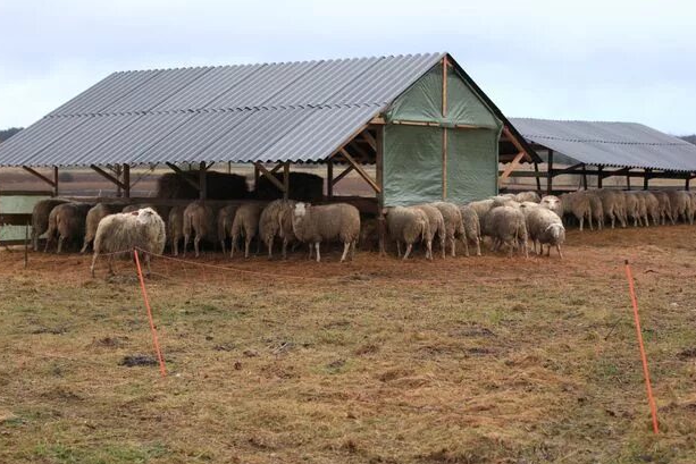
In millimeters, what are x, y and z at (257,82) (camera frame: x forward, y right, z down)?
(27050, -2346, -3871)

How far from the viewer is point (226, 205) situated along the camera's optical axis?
23627 millimetres

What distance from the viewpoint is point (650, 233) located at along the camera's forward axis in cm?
3024

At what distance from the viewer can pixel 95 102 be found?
96.7ft

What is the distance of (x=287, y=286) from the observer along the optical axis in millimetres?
18319

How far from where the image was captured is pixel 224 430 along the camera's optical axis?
29.6 ft

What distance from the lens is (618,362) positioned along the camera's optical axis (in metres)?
11.6

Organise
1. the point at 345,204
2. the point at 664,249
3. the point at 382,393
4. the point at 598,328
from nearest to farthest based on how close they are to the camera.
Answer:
the point at 382,393
the point at 598,328
the point at 345,204
the point at 664,249

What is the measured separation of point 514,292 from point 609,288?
1.64m

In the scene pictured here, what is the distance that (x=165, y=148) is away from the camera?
24155mm

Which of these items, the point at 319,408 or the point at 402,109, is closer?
the point at 319,408

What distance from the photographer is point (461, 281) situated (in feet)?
61.4

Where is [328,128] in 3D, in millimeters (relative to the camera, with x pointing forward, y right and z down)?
(22148, -408, -2185)

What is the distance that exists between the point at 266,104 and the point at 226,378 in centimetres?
1480

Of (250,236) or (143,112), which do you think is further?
(143,112)

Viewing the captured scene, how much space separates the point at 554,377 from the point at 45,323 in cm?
736

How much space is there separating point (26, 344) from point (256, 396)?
415 cm

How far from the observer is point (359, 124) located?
853 inches

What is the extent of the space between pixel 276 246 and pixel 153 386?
13.7 metres

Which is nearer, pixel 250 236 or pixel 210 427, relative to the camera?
pixel 210 427

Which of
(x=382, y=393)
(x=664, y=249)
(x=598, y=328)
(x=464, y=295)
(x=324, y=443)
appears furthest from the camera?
(x=664, y=249)

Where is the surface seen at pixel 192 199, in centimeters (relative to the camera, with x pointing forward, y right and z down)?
(2639, -392, -83)

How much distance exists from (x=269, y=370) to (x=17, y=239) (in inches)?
668
